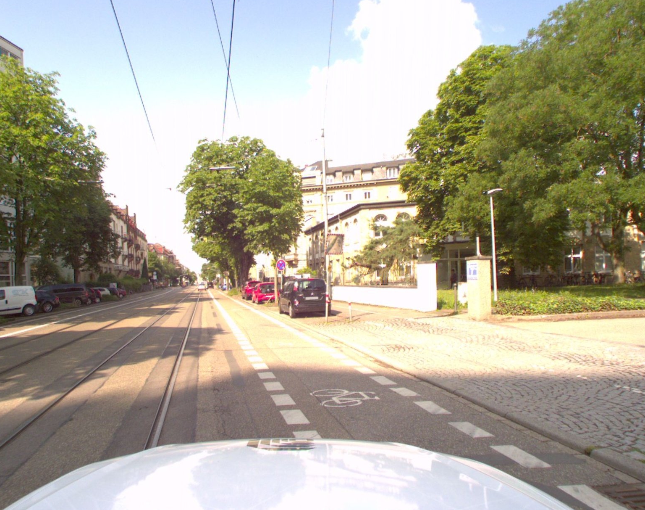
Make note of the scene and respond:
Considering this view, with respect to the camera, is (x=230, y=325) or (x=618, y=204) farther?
(x=618, y=204)

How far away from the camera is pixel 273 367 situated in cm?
727

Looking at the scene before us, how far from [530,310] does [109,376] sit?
12077mm

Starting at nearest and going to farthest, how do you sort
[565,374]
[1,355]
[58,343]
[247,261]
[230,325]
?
[565,374]
[1,355]
[58,343]
[230,325]
[247,261]

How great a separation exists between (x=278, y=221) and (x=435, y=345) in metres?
15.0

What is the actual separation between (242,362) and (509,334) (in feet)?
22.8

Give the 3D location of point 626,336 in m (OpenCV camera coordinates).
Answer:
(6.83, 1.87, 10.10)

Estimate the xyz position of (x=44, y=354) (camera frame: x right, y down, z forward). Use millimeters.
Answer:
(-6362, 2222, 8458)

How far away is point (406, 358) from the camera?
8628 mm

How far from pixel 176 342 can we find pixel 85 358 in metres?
2.48

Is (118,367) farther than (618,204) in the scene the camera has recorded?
No

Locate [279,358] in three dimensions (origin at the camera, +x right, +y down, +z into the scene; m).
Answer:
(-0.92, 2.11, 8.19)

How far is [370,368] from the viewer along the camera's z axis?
293 inches

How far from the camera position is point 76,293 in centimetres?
3015

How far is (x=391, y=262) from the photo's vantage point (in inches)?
1221

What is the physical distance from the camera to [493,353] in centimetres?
869

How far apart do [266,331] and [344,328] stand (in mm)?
2594

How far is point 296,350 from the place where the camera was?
9.19m

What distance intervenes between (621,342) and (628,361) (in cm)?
214

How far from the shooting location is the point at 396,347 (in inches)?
398

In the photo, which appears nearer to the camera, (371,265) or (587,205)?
(587,205)

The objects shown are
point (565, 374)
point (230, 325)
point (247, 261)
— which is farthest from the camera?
point (247, 261)

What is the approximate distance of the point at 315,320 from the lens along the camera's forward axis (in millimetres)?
16173
